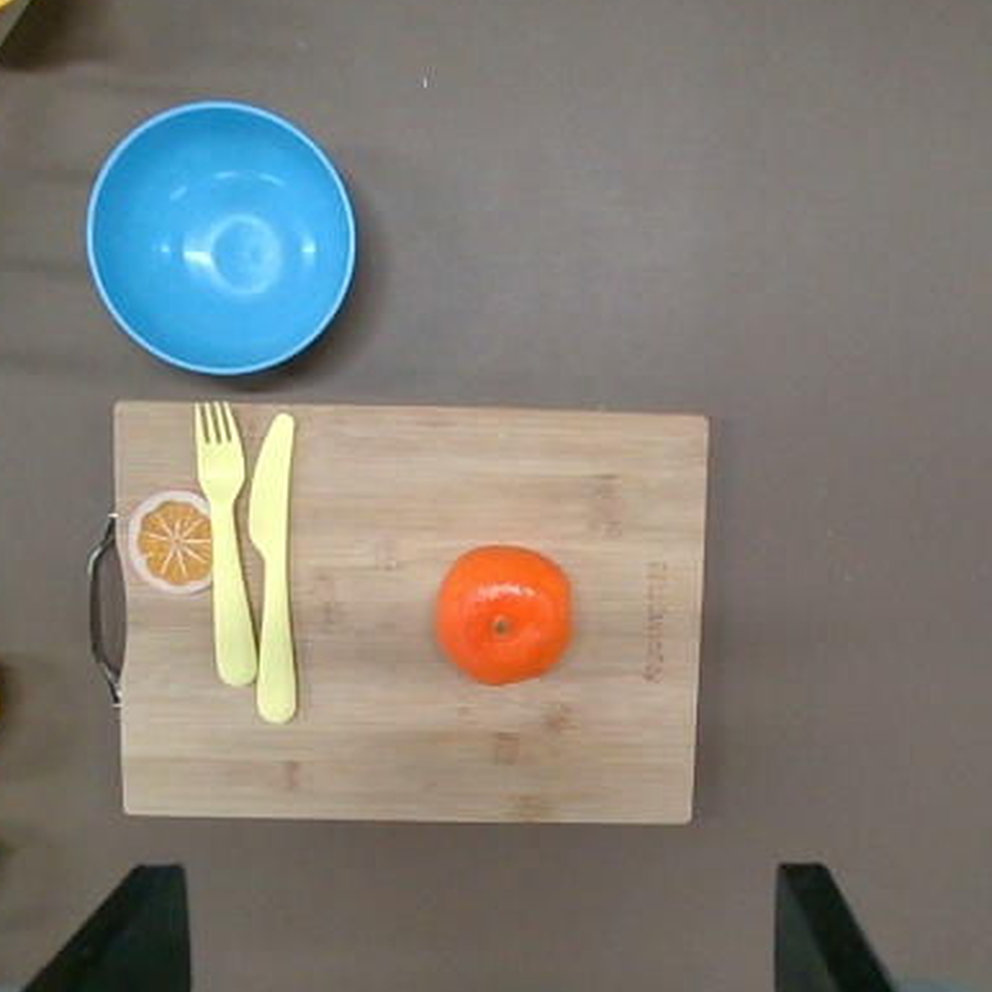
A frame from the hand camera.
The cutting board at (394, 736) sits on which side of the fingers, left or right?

Left.

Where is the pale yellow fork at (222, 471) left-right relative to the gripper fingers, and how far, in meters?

That's 0.170 meters left.

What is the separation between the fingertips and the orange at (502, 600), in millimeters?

345 millimeters in a straight line.

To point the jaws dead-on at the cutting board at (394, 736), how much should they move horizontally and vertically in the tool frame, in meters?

You'd move 0.079 meters left and 0.104 meters down.

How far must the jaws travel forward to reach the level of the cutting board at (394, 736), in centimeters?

Looks like 40.1 centimeters.

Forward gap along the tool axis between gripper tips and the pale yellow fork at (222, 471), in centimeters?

Approximately 38.9 centimeters.

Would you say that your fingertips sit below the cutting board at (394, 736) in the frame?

Yes.

